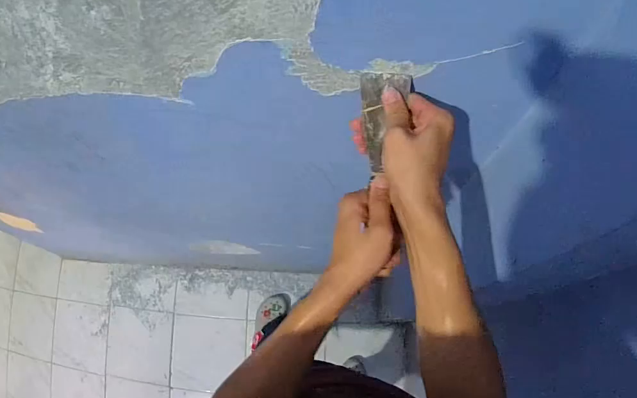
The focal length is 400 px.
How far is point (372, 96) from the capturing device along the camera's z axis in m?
0.38

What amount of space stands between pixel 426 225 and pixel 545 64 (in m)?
0.20

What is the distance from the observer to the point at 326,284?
1.286ft

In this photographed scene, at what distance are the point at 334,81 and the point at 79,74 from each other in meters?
0.28

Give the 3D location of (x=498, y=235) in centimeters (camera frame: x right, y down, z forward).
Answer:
(24.2, 4.8, 49.1)

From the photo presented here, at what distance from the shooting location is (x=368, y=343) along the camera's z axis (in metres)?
1.40

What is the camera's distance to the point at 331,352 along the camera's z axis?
1405mm

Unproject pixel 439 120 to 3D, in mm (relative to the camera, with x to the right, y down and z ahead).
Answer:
(116, -75, 360)

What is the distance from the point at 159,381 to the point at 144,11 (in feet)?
4.80

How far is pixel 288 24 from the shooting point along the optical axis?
1.031ft

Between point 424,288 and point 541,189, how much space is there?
0.18 m

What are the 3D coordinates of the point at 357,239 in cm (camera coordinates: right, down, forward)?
(3.8, 3.9, 37.9)

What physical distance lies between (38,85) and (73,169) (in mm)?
270

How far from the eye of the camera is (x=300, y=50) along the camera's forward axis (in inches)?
13.70

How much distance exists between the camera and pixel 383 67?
1.204 feet

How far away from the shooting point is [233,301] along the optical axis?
4.916ft

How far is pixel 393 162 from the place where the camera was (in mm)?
354
